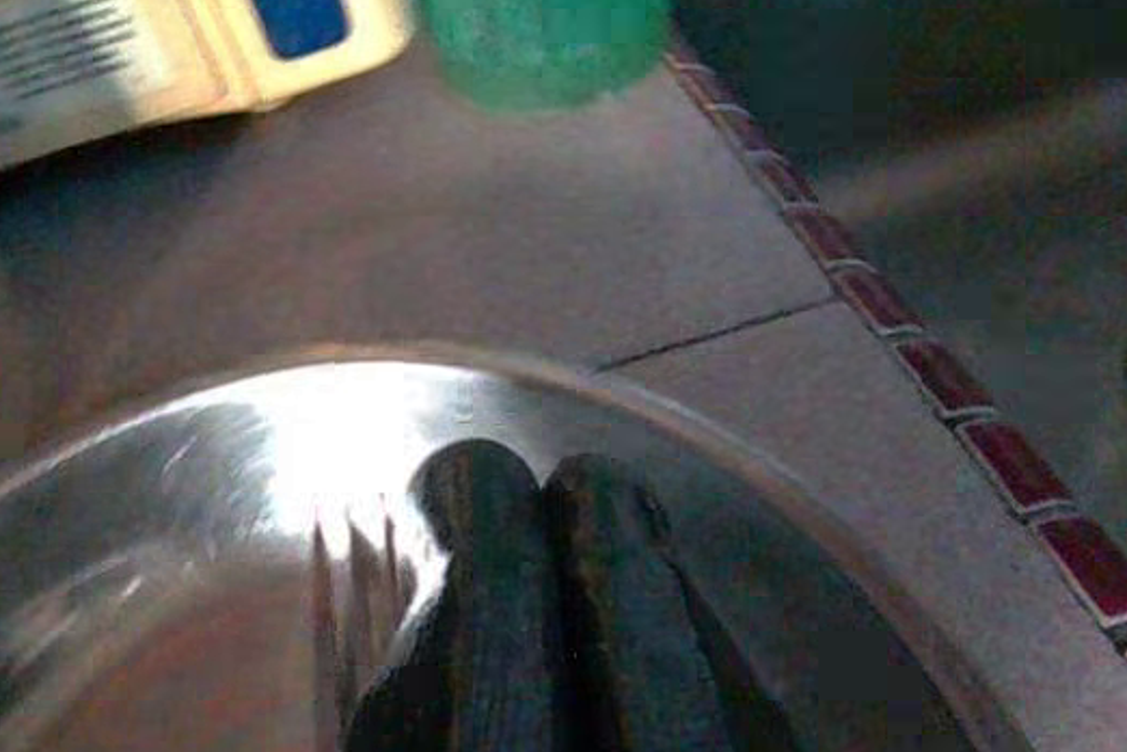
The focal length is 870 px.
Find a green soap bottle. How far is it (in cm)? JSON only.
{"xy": [538, 16], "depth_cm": 19.8}
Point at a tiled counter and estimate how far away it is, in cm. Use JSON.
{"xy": [495, 219], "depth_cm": 19.6}
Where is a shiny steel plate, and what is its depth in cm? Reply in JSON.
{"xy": [106, 651], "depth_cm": 14.7}
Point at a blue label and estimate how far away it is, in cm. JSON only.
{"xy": [296, 1], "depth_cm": 18.7}
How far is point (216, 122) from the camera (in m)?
0.23
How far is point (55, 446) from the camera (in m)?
0.14
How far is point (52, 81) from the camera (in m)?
0.19
